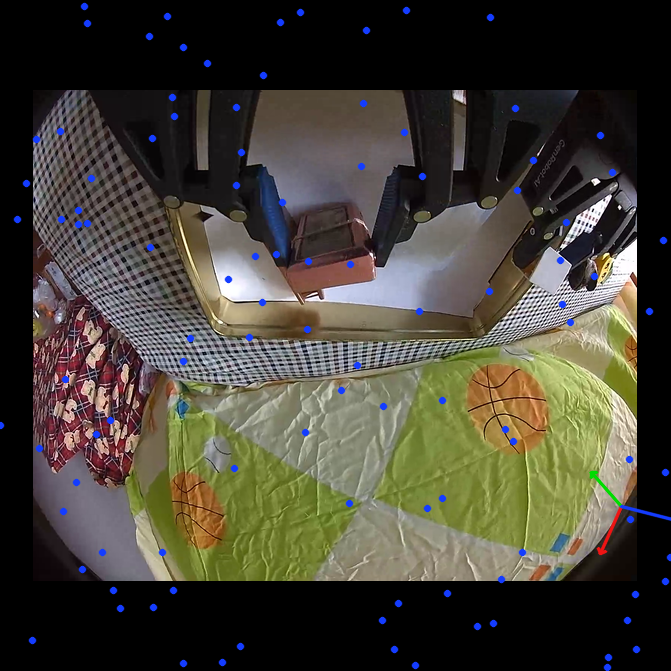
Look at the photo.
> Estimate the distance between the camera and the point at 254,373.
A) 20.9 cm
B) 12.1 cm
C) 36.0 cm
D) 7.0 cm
C) 36.0 cm
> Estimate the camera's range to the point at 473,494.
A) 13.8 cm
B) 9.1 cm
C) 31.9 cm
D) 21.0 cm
D) 21.0 cm
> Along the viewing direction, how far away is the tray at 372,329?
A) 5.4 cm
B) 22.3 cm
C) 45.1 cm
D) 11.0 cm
B) 22.3 cm
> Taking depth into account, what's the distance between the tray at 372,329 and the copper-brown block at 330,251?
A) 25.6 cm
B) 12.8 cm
B) 12.8 cm
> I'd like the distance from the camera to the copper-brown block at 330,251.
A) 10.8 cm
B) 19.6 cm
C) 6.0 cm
A) 10.8 cm
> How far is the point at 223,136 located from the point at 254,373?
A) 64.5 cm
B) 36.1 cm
B) 36.1 cm
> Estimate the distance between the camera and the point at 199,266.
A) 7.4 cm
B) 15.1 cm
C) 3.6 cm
B) 15.1 cm
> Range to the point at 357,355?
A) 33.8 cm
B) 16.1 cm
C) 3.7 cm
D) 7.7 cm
A) 33.8 cm
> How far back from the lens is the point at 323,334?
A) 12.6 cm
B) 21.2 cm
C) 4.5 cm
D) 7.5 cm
B) 21.2 cm
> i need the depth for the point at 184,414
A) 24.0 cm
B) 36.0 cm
B) 36.0 cm
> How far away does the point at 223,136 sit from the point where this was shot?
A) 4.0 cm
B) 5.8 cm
A) 4.0 cm
